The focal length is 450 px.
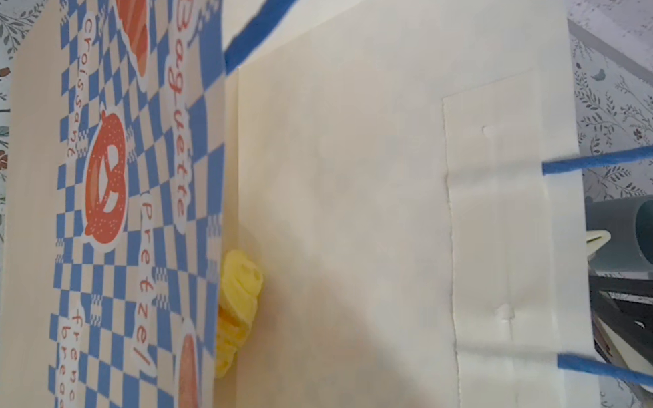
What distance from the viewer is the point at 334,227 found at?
27.1cm

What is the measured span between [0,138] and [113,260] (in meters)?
0.26

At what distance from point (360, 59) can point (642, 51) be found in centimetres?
63.3

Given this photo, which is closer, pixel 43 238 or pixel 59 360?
pixel 59 360

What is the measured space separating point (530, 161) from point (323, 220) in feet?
0.35

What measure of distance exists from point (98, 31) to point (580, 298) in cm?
21.7

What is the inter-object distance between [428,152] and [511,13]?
64 mm

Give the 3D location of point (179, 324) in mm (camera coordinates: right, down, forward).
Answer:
(-32, 25, 93)

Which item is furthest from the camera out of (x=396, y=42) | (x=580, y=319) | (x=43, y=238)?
(x=396, y=42)

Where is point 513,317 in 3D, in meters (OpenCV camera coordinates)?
(0.077, 0.046, 0.220)

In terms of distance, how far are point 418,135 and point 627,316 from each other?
243mm

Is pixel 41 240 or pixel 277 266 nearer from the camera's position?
pixel 41 240

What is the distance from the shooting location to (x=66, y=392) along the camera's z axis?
146 millimetres

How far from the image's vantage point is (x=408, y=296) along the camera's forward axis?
0.24 m

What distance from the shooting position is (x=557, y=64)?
21.9 centimetres

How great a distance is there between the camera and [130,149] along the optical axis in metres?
0.12

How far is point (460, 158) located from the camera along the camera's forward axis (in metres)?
0.23

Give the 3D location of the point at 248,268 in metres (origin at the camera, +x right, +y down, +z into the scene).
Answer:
(-0.053, 0.040, 0.293)

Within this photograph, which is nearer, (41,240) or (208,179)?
(208,179)

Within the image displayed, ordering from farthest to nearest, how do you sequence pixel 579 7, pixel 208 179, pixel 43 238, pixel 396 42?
pixel 579 7, pixel 396 42, pixel 43 238, pixel 208 179

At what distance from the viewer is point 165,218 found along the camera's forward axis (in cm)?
10.4

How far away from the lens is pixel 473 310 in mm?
226

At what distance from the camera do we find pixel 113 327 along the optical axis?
121mm
